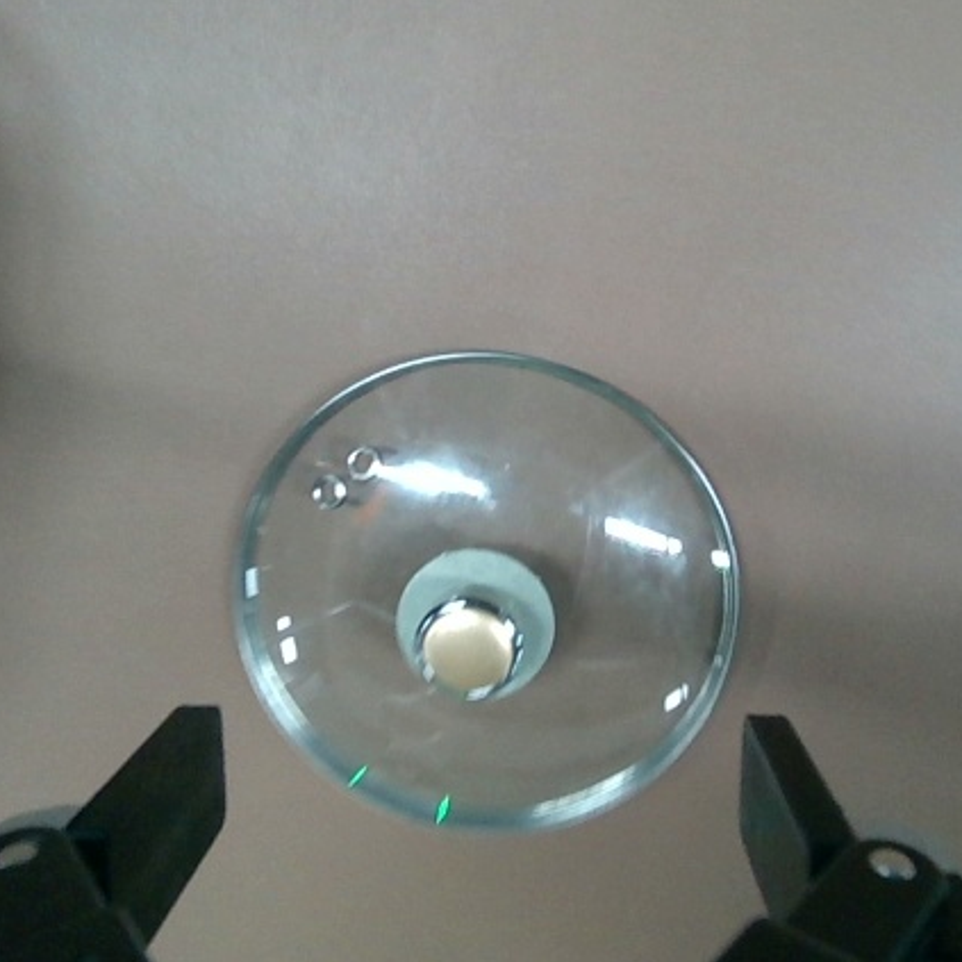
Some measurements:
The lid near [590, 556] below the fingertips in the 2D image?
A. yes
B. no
B
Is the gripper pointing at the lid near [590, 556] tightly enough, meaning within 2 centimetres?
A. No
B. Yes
A
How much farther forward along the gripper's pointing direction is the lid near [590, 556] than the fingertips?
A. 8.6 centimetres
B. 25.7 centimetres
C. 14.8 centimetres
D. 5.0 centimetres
B
